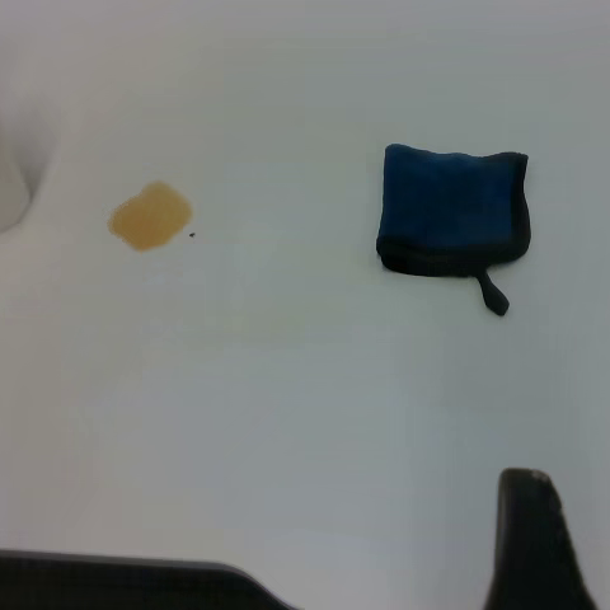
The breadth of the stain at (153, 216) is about 2 inches.
